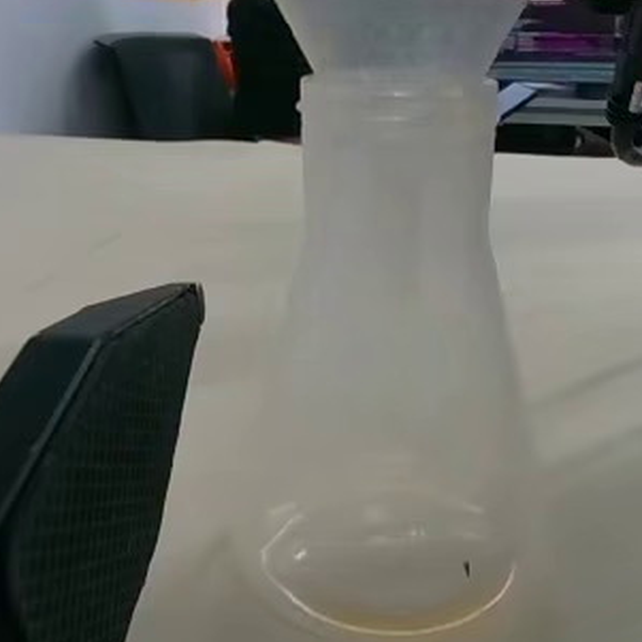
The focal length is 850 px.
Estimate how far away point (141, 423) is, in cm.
8.1
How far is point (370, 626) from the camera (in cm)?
19.8
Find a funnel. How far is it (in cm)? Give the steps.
Position in the image: (444, 33)
Edge pixels: (294, 29), (505, 36)
Apparent size = √((505 − 294)² + (36 − 29)²) = 211 px
Actual size ≈ 4.2 cm
Depth = focal length × actual size / apparent size = 850 × 4.2 / 211 = 16.9 cm
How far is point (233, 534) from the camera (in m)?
0.227
